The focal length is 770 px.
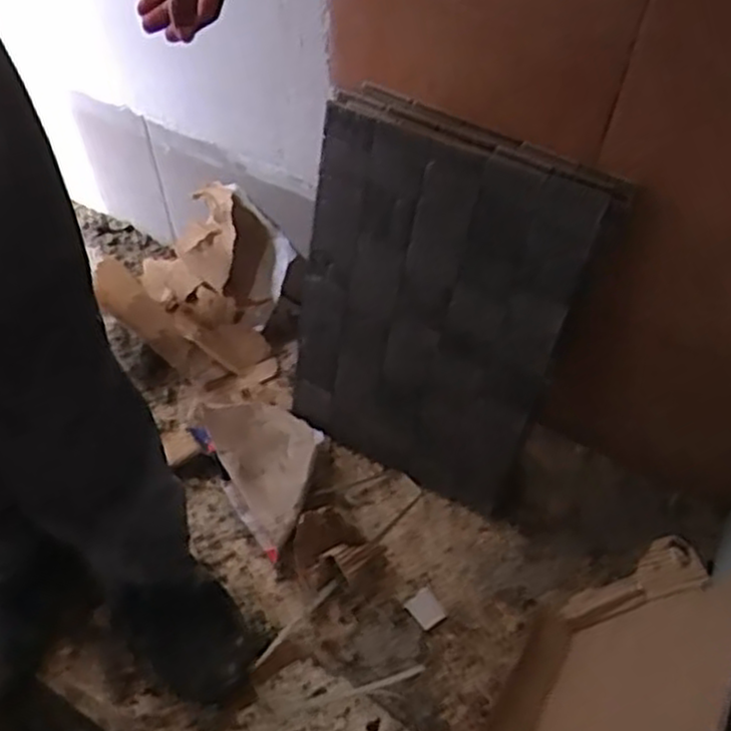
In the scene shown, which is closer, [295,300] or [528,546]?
[528,546]

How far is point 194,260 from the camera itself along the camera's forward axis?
1.080 m

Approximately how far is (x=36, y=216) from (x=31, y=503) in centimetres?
31.8

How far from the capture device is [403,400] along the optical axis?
93.4 centimetres

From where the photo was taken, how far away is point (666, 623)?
0.778m

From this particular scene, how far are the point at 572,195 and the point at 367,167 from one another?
8.36 inches

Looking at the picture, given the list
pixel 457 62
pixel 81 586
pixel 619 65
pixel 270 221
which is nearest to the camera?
pixel 619 65

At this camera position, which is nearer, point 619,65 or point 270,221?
point 619,65

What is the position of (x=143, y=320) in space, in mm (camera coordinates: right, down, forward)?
(-299, -61, 1038)

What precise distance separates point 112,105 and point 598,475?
2.730ft

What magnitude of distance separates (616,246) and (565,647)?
45.8 cm

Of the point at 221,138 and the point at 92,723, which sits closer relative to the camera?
the point at 92,723

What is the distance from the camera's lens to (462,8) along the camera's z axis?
683 millimetres

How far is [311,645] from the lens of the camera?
88.5cm

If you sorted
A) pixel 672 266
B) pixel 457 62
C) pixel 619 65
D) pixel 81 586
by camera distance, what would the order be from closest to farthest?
pixel 619 65
pixel 457 62
pixel 672 266
pixel 81 586

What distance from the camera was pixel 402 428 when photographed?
96.4 cm

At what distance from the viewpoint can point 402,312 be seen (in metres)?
0.871

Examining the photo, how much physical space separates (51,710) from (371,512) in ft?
1.395

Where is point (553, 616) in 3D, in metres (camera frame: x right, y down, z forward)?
(0.218, 0.291, 0.914)

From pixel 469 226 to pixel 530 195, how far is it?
0.248 ft

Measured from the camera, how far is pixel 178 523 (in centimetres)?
83.8

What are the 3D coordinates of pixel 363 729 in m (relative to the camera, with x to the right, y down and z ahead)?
(-0.002, 0.384, 0.833)

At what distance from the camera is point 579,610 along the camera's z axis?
35.39 inches
